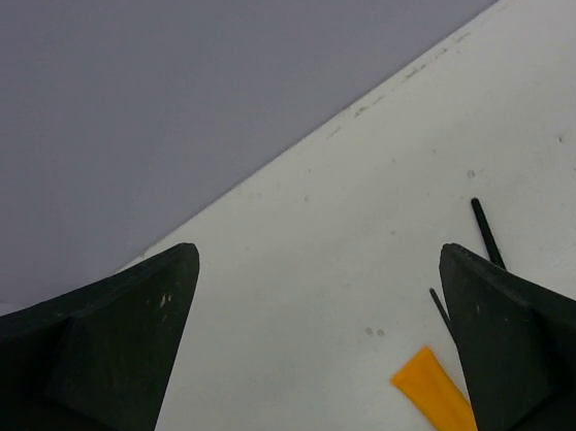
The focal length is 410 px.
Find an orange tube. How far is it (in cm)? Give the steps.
Pixel: (423, 380)
Edges: (430, 420), (460, 392)
Size in the image = √((460 - 430)² + (420 - 392)²) = 41 px
Physical size ≈ 3.5 cm
Depth = focal length · physical size / size in the image = 410 · 3.5 / 41 = 35.0 cm
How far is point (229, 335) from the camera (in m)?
0.432
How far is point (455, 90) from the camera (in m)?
0.444
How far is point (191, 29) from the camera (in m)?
0.333
